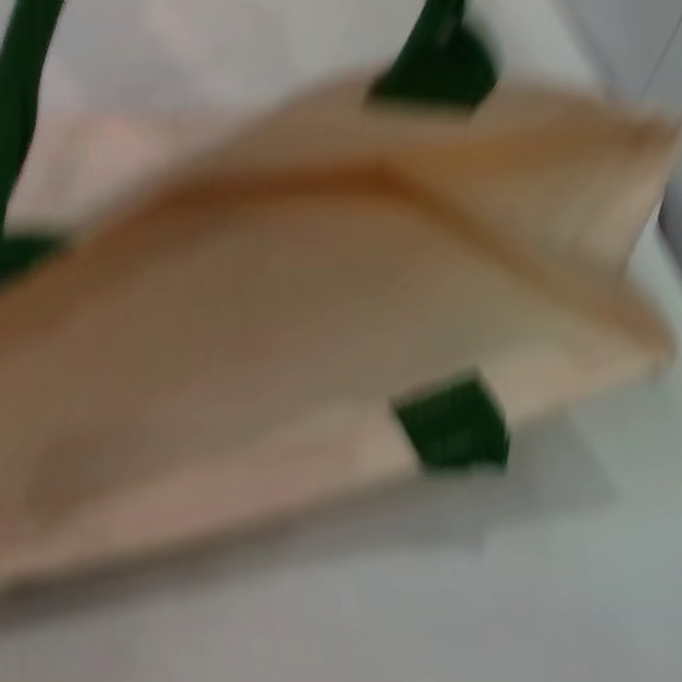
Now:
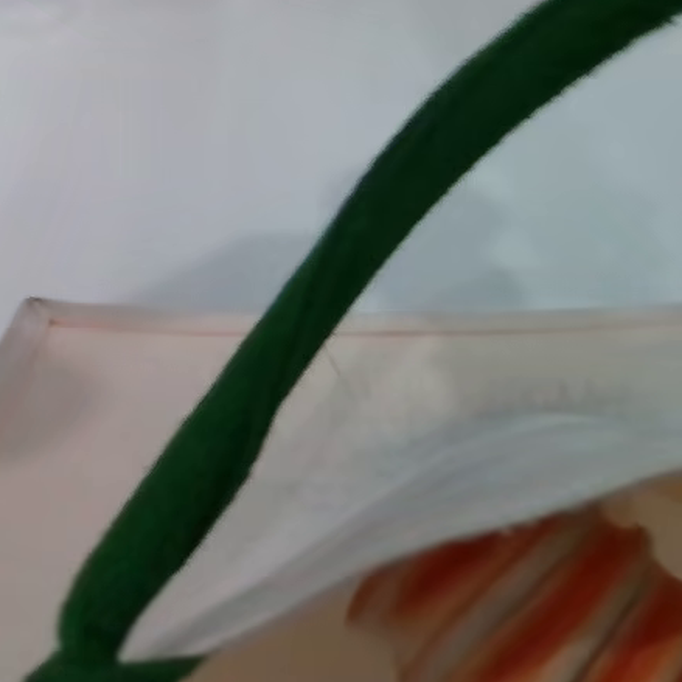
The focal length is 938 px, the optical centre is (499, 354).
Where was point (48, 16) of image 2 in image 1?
out of view
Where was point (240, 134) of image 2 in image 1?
out of view
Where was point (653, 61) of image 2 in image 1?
out of view
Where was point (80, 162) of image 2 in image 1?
out of view
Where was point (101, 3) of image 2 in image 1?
out of view
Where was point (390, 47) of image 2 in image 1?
out of view
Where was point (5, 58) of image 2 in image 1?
out of view
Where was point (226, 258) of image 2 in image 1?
out of view
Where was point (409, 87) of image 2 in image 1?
out of view
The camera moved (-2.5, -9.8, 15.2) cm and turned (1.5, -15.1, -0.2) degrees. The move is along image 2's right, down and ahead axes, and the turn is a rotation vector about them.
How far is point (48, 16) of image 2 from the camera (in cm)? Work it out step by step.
In image 1: out of view, so can't triangulate
Estimated depth ≈ 52.7 cm
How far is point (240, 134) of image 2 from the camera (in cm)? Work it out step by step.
In image 1: out of view, so can't triangulate
Estimated depth ≈ 48.0 cm
